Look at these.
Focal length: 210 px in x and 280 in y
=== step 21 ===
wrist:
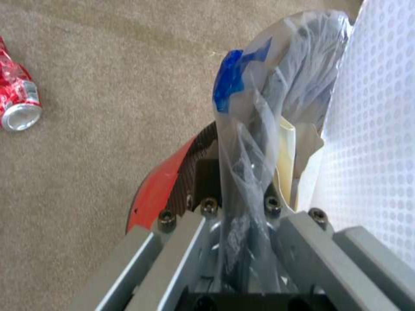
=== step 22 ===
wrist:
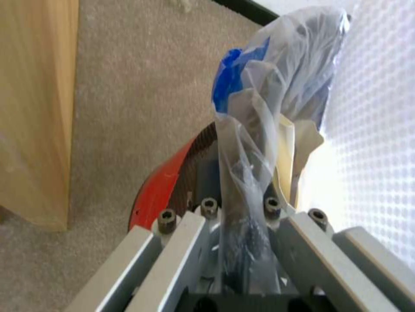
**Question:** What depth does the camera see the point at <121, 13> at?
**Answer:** About 48.1 centimeters

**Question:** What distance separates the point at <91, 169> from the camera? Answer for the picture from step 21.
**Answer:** About 40.0 centimeters

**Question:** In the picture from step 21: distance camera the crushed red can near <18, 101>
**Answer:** About 33.4 centimeters

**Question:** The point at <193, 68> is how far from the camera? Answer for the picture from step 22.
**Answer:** About 55.6 centimeters

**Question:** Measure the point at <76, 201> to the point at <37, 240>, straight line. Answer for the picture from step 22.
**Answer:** About 6.5 centimeters

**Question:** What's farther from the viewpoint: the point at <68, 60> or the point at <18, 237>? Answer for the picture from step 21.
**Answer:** The point at <68, 60>

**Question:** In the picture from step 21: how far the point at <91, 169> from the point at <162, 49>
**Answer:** About 28.6 centimeters

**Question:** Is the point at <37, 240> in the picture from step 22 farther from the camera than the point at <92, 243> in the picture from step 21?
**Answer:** No

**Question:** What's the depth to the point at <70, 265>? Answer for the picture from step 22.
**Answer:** About 33.4 centimeters

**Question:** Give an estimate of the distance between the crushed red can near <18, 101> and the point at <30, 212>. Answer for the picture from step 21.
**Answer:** About 13.5 centimeters

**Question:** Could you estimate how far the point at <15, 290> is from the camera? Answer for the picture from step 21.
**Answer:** About 31.5 centimeters

